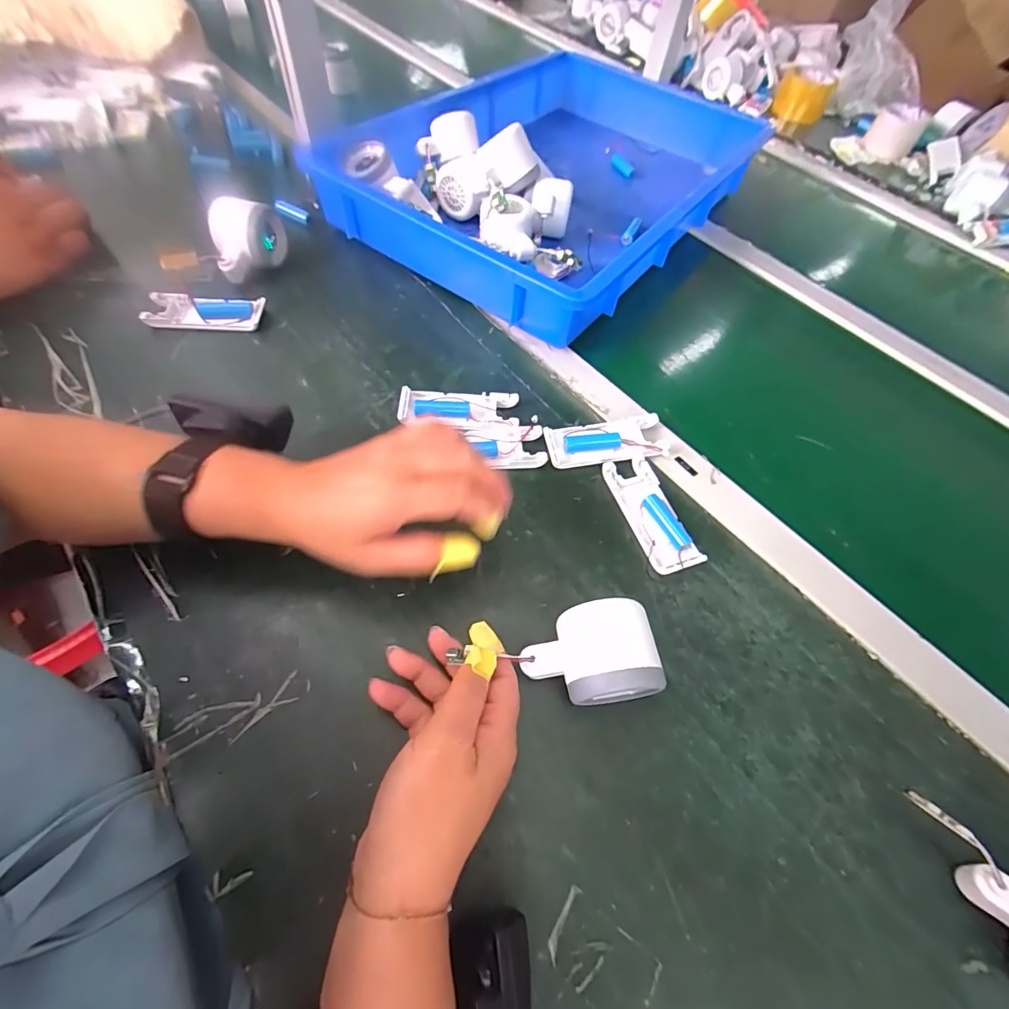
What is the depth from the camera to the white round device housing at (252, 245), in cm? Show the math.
Edge pixels: (238, 197), (238, 284)
Real size parallel to the image plane ~ 9.1 cm
Size in pixels = 284 - 197 = 87 px
Focal length ~ 450 px
Distance = focal length * real size / size in pixels = 450 * 9.1 / 87 = 47.1 cm
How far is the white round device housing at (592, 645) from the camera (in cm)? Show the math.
Edge pixels: (520, 664), (662, 664)
Real size parallel to the image plane ~ 9.0 cm
Size in pixels = 662 - 520 = 142 px
Distance = focal length * real size / size in pixels = 450 * 9.0 / 142 = 28.5 cm
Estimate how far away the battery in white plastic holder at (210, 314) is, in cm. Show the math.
Edge pixels: (139, 312), (261, 317)
Real size parallel to the image plane ~ 12.1 cm
Size in pixels = sqrt((261 - 139)**2 + (317 - 312)**2) = 122 px
Distance = focal length * real size / size in pixels = 450 * 12.1 / 122 = 44.6 cm
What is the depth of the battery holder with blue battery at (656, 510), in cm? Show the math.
Edge pixels: (612, 462), (678, 571)
Real size parallel to the image plane ~ 10.5 cm
Size in pixels = sqrt((678 - 612)**2 + (571 - 462)**2) = 127 px
Distance = focal length * real size / size in pixels = 450 * 10.5 / 127 = 37.2 cm
